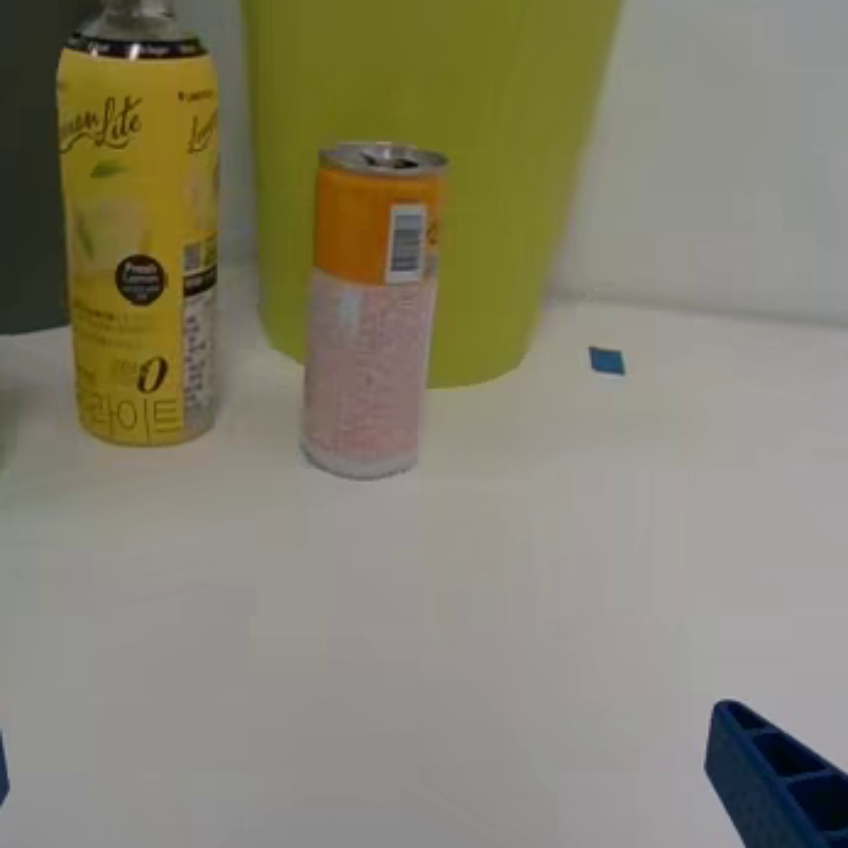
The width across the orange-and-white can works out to 2.0in.
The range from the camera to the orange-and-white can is 14.5in.
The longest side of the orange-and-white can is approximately 5.6in.
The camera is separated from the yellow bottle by 14.1in.
